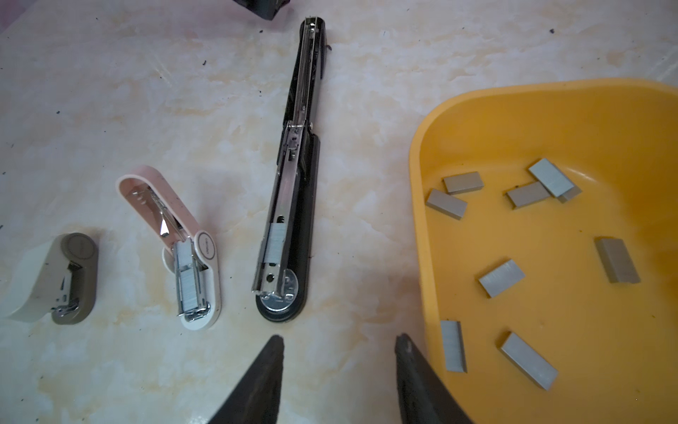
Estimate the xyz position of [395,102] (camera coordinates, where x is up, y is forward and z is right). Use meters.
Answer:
(0.102, 0.236, 0.058)

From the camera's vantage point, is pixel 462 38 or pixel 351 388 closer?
pixel 351 388

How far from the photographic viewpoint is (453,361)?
0.143 m

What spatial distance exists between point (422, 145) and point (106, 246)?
0.275 m

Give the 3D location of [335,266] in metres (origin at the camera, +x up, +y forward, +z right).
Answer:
(-0.039, 0.180, -0.001)

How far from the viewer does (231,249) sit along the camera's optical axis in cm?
19.6

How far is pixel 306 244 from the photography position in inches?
7.17

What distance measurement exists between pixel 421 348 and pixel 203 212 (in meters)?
0.201

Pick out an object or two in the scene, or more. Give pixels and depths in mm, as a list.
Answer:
- tray (550, 110): 147 mm

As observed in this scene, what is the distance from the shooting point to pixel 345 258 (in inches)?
7.14

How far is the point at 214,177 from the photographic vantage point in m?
0.227

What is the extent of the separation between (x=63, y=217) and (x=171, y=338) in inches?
6.92

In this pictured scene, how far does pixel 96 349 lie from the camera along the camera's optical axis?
17.8cm

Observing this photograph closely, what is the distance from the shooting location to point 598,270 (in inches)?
6.06

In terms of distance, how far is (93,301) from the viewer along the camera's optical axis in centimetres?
19.1

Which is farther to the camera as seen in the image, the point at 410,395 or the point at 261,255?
the point at 261,255

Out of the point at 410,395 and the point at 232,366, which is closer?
the point at 410,395

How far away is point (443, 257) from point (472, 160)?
0.245ft
